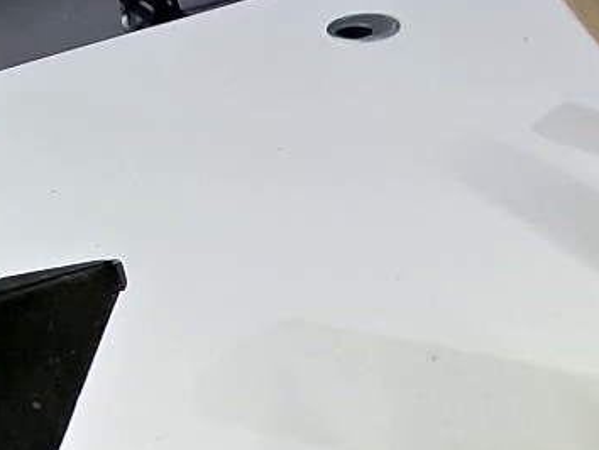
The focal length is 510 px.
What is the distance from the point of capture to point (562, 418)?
153 millimetres

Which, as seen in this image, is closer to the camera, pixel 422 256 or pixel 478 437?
pixel 478 437

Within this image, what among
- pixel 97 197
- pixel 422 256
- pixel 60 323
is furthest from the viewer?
pixel 97 197

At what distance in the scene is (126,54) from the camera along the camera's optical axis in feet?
1.40

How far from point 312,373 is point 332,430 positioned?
2.3 cm

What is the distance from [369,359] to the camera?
0.18m

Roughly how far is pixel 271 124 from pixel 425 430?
0.693 feet

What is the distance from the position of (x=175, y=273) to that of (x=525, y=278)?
148mm

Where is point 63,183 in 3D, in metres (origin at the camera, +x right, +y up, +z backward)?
(-0.123, 0.022, -0.301)

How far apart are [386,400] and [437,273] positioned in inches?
2.38

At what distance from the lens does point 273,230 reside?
0.24 metres

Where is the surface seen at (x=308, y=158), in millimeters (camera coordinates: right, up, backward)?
(6, 37, -285)

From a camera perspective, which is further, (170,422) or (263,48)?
(263,48)

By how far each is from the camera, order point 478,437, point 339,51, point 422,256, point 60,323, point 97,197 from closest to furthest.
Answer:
point 60,323 → point 478,437 → point 422,256 → point 97,197 → point 339,51

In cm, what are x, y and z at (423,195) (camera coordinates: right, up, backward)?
(6.1, 1.5, -24.6)

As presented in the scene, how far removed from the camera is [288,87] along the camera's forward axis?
35.3 centimetres

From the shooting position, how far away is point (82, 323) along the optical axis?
93mm

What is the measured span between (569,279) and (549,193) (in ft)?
0.18

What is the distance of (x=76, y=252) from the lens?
0.26 metres

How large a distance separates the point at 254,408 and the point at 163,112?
0.23m

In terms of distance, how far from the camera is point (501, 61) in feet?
1.12

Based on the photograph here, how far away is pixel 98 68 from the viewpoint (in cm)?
41.2
